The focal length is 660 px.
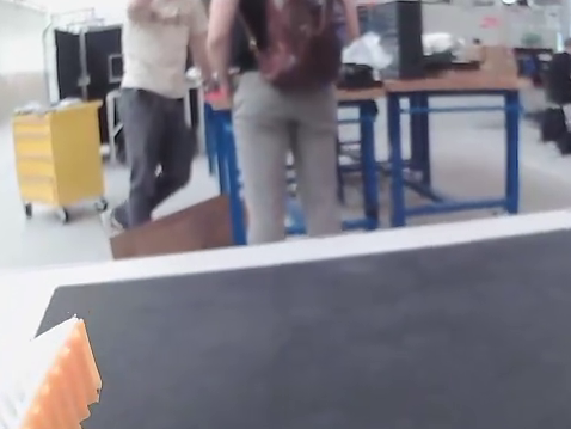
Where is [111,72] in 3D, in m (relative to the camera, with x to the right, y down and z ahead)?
(-2.371, -1.907, 8.377)

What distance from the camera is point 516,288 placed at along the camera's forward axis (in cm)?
83.9

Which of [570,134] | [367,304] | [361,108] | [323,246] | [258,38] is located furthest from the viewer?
[570,134]

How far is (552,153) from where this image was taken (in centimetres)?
637.8

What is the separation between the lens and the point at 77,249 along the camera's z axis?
423.8cm

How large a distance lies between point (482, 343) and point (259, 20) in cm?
184.2

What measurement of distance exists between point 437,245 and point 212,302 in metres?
0.401

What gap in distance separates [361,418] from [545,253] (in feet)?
1.794

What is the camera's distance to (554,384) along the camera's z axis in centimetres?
57.4

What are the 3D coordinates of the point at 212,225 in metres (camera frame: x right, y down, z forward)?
(-0.393, 0.056, 3.501)

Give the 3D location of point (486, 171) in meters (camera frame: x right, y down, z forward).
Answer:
(1.668, -0.364, 5.301)

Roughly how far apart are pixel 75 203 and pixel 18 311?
180.87 inches

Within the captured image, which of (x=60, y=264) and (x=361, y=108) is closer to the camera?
(x=361, y=108)

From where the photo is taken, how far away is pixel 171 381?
648mm

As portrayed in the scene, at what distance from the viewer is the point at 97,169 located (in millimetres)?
5339

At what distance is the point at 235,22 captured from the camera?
2316mm

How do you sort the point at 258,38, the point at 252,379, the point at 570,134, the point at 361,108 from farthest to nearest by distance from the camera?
the point at 570,134
the point at 361,108
the point at 258,38
the point at 252,379

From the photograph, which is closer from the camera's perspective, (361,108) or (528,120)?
(361,108)

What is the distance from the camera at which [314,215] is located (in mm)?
2661

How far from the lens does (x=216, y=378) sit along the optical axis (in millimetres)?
651

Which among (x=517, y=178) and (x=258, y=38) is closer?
(x=258, y=38)

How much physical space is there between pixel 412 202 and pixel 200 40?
1.628 meters

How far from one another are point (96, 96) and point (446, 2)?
478.3 cm
